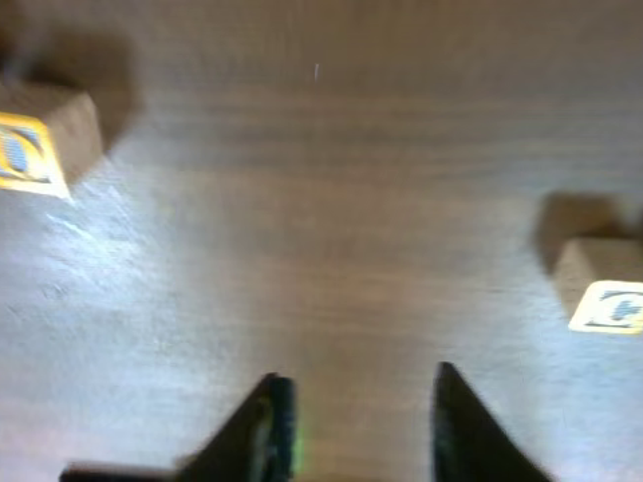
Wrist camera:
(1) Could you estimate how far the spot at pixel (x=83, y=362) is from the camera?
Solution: Depth: 12 in.
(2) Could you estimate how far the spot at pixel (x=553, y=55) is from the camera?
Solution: Depth: 6 in.
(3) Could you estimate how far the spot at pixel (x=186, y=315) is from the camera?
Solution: Depth: 10 in.
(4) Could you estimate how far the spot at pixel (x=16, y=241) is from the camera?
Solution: Depth: 10 in.
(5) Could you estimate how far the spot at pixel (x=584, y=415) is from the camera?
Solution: Depth: 11 in.
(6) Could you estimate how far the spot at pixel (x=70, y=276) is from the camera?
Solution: Depth: 10 in.
